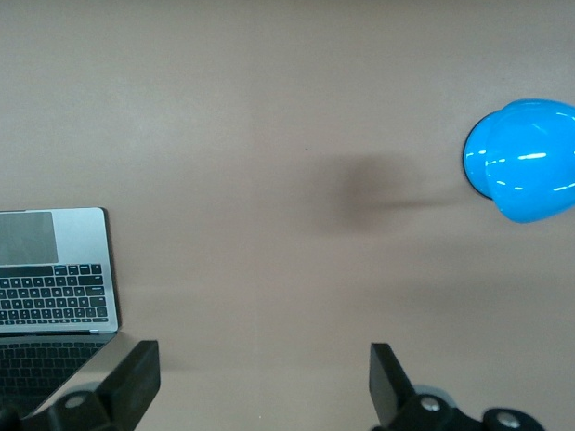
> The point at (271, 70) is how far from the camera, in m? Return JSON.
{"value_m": 0.546}
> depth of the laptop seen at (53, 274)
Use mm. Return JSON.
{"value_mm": 590}
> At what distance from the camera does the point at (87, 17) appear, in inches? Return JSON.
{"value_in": 21.4}
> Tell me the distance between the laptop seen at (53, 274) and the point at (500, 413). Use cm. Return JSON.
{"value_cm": 66.4}
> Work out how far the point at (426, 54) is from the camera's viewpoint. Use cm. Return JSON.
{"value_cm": 53.7}
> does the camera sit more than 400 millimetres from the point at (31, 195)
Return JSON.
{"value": true}
